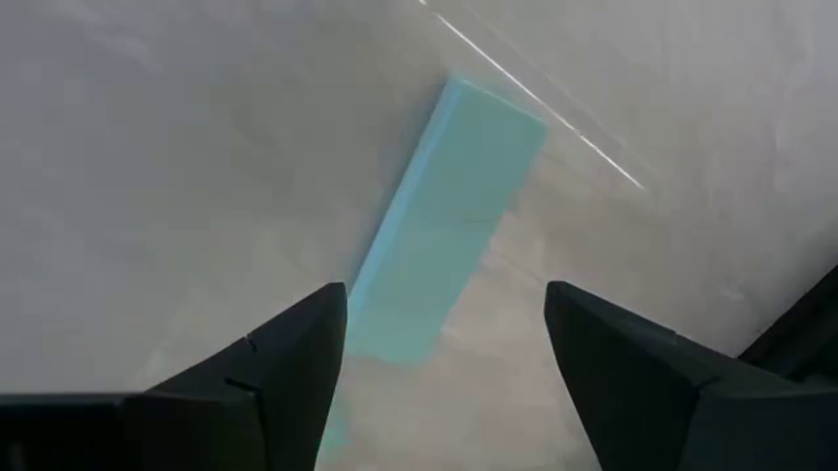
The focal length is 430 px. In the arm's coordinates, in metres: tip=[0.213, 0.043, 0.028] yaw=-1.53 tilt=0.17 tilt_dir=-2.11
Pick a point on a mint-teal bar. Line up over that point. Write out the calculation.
Mint-teal bar: at (445, 223)
Going straight down, the gripper lands at: (431, 235)
Gap right in the image ≈ 0.004 m
Gap up in the image ≈ 0.004 m
Image right, in the arm's axes = (cos(yaw), sin(yaw)) = (cos(-1.53), sin(-1.53)) = (0.041, -0.999)
Image up, in the arm's axes = (-sin(yaw), cos(yaw)) = (0.999, 0.041)
Move = gap right × image right + gap up × image up = 0.004 × (0.041, -0.999) + 0.004 × (0.999, 0.041) = (0.004, -0.004) m
New position = tip + move = (0.213, 0.043) + (0.004, -0.004) = (0.217, 0.039) m
Distance to move = √(0.004² + (-0.004)²) = 0.006 m
Lined up already (within 0.02 m)? 0.006 < 0.02, so yes
